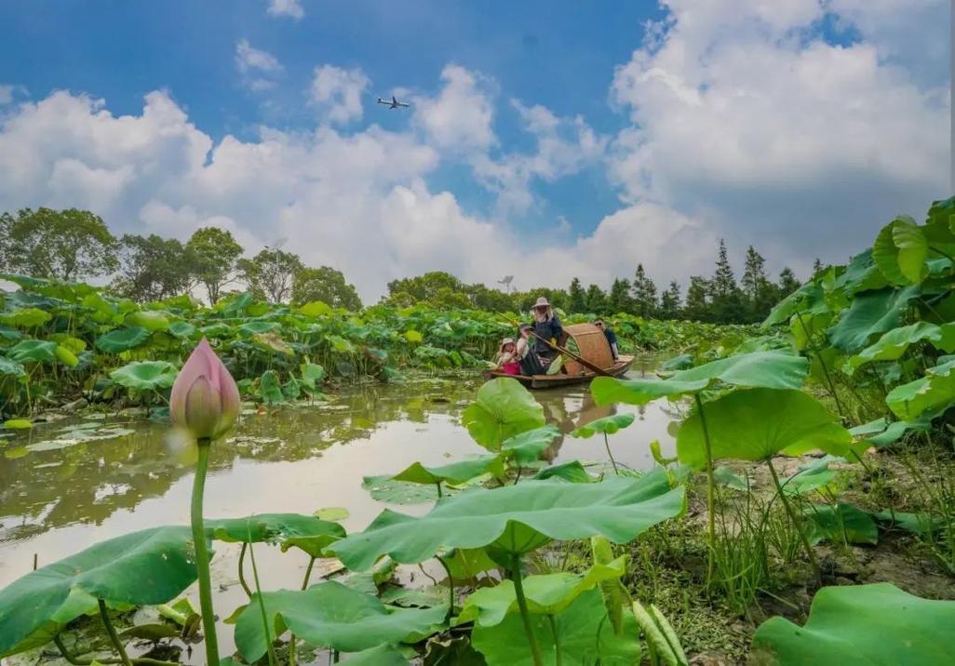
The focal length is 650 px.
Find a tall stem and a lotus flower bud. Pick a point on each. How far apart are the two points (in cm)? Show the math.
Tall stem: pixel (204, 556), depth ≈ 72.0 cm
Lotus flower bud: pixel (205, 395), depth ≈ 76.6 cm
Difference in the image plane ≈ 17.6 cm
Depth difference = 76.6 - 72.0 = 4.6 cm
Total distance = √(difference in the image plane² + depth difference²) = √(17.6² + 4.6²) = 18.2 cm
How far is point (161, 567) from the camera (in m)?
0.874
